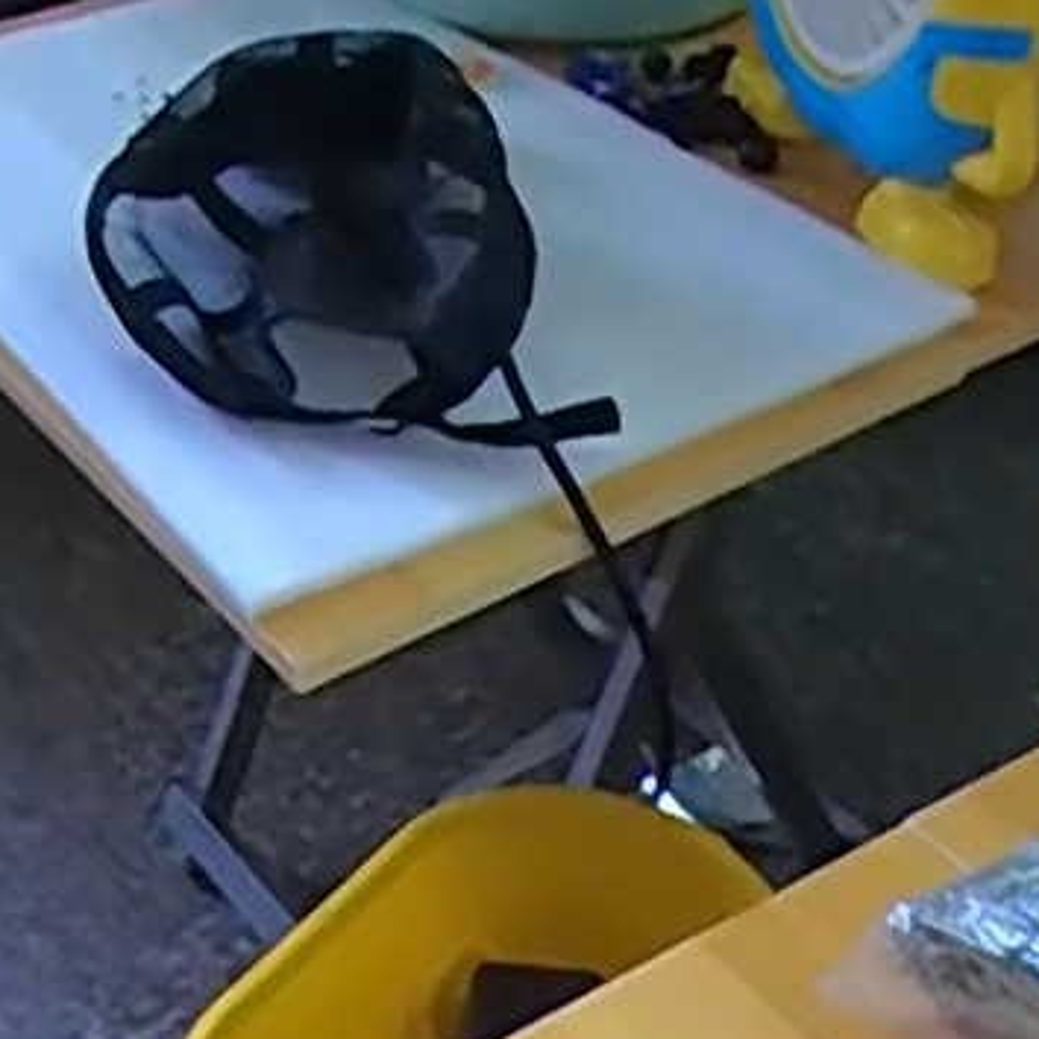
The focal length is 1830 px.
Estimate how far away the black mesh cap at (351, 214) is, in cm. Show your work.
Edges: (94, 187), (618, 427)
Real size ≈ 22.3 cm
Apparent size = √((618 - 94)² + (427 - 187)²) = 576 px
Depth = focal length · real size / apparent size = 1830 · 22.3 / 576 = 70.8 cm
